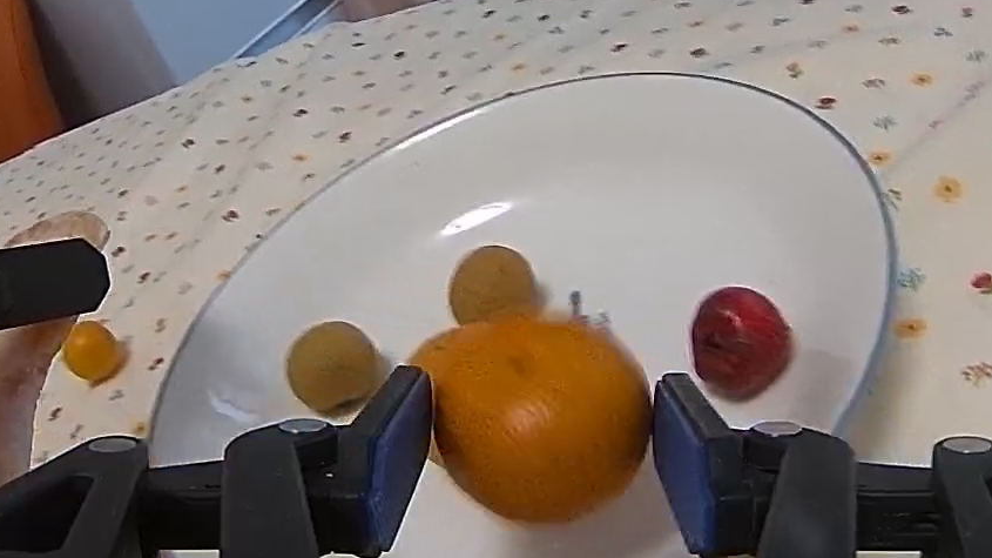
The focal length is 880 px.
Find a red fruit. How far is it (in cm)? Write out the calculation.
Pixel: (743, 338)
Opposite edges: (700, 304), (775, 379)
Apparent size = √((775 − 700)² + (379 − 304)²) = 106 px
Actual size ≈ 2.5 cm
Distance = focal length × actual size / apparent size = 880 × 2.5 / 106 = 20.8 cm
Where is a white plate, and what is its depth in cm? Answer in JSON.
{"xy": [645, 190], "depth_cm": 27.2}
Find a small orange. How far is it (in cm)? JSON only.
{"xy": [90, 355], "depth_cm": 32.0}
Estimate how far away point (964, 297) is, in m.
0.207
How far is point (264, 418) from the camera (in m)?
0.249
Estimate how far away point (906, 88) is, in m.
0.289
